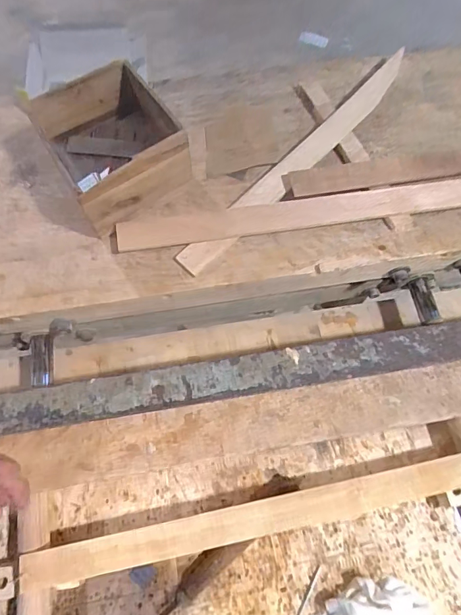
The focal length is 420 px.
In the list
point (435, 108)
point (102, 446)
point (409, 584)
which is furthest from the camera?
point (435, 108)

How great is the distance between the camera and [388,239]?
1.606 feet

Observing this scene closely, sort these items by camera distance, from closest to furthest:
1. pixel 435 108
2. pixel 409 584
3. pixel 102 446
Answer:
pixel 102 446, pixel 409 584, pixel 435 108

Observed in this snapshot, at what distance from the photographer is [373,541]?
1.606ft

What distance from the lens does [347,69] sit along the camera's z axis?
1.843ft

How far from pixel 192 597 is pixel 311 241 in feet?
1.36

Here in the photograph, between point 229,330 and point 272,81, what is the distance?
0.34 meters

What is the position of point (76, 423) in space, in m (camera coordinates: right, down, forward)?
(-0.159, 0.119, 0.434)

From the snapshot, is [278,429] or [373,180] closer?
[278,429]

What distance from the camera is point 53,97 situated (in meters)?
0.46

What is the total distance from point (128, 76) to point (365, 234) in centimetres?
32.2

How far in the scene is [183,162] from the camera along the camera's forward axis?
460mm

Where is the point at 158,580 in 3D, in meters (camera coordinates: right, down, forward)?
(-0.081, 0.307, 0.472)

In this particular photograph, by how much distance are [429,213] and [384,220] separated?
2.15 inches

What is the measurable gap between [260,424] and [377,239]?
9.89 inches

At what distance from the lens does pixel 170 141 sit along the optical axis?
0.42 meters

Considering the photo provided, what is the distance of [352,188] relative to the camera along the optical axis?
0.49 m

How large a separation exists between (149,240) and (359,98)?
319mm

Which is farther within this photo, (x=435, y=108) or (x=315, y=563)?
(x=435, y=108)

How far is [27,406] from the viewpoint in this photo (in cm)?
44.1

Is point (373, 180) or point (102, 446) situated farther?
point (373, 180)

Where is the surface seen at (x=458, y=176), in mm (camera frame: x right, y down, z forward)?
(272, -156, 503)

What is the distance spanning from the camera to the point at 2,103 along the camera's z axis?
23.00 inches
